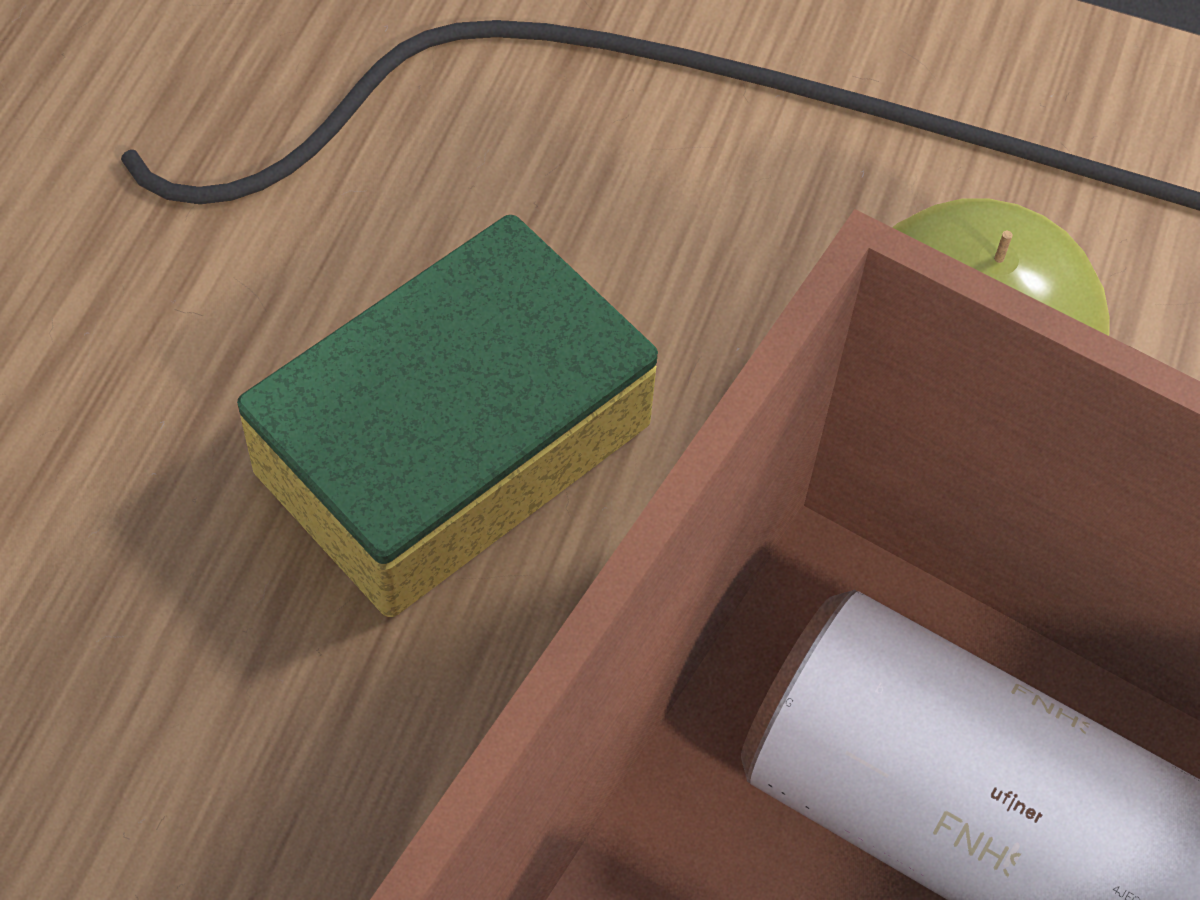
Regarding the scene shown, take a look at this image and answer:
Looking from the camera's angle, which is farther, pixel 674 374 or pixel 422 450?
pixel 674 374

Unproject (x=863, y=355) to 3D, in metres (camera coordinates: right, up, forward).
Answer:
(0.062, 0.022, 0.469)

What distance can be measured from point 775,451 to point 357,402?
115mm

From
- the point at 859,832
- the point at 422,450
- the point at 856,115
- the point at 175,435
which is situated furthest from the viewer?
the point at 856,115

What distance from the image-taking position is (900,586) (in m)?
0.53

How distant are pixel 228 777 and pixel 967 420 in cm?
20.1

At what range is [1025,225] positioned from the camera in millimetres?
513

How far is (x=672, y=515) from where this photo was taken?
401 mm

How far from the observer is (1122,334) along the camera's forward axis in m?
0.57

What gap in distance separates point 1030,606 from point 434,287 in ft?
0.58

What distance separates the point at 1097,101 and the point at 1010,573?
0.606 feet

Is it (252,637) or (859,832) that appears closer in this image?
(859,832)

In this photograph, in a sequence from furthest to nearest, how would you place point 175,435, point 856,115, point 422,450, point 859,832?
point 856,115 > point 175,435 > point 422,450 > point 859,832

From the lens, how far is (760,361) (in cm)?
42.1

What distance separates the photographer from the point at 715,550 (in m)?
0.45

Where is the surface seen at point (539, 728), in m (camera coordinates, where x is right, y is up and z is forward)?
(-0.011, -0.053, 0.378)

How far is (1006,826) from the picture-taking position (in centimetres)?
44.2

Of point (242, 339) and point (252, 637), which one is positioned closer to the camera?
point (252, 637)

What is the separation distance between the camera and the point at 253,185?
1.916 feet

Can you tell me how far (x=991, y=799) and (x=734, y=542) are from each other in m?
0.08

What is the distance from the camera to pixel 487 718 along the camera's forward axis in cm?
50.7

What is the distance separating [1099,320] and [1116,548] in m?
0.07

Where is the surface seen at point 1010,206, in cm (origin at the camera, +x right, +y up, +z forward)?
(10.7, 6.4, 52.1)
